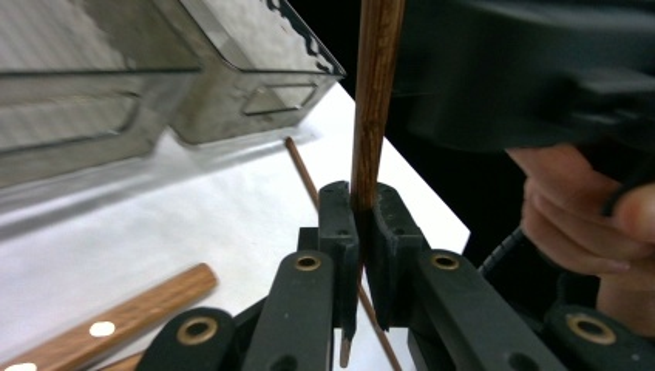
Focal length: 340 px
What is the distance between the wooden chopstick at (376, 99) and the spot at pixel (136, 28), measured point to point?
It's about 213 millimeters.
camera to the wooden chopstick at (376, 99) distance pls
67 millimeters.
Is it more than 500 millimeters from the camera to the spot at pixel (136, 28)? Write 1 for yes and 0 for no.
0
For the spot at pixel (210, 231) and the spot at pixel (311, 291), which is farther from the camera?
The spot at pixel (210, 231) is more distant.
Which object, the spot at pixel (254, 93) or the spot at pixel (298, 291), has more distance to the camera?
The spot at pixel (254, 93) lies farther out.
